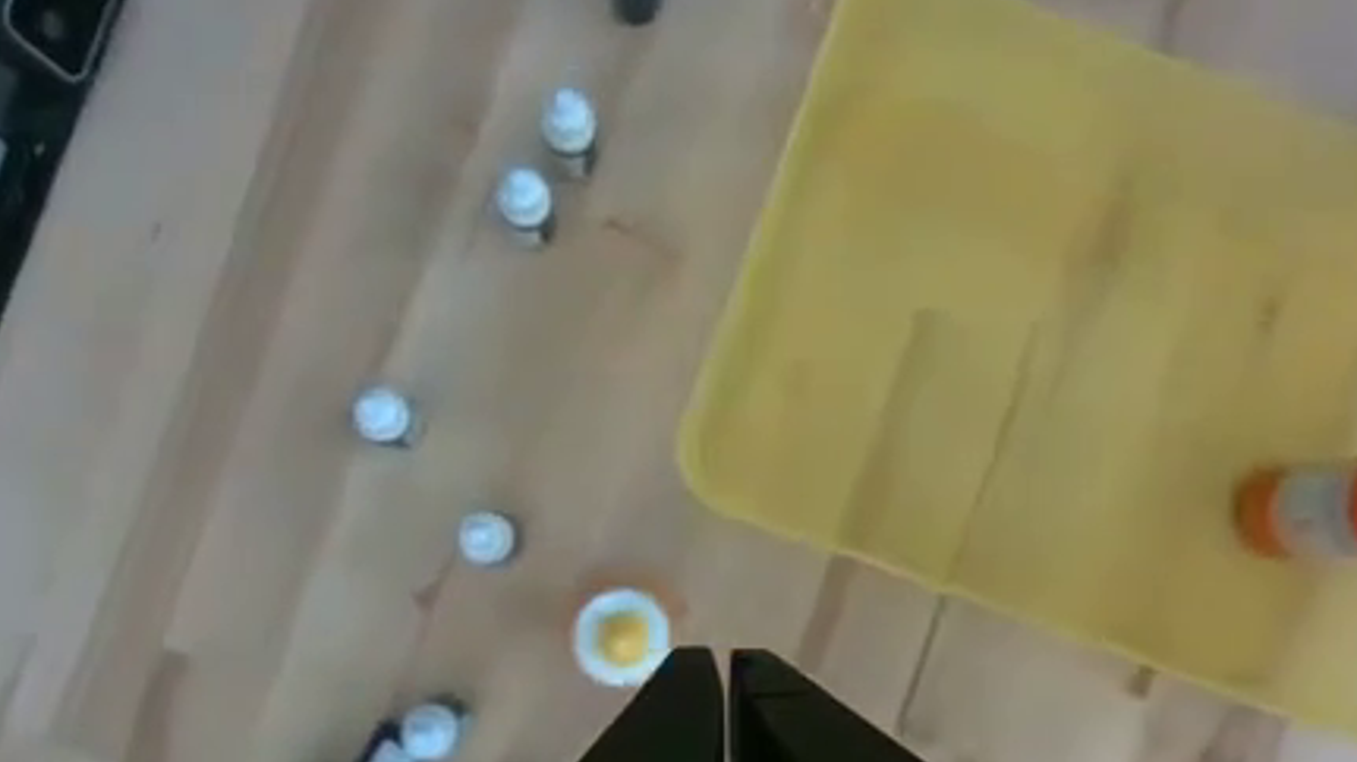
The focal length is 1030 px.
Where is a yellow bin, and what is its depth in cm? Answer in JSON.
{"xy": [1122, 284], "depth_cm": 38.8}
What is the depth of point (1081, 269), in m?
0.387
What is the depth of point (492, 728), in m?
0.379
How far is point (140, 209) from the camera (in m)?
0.377
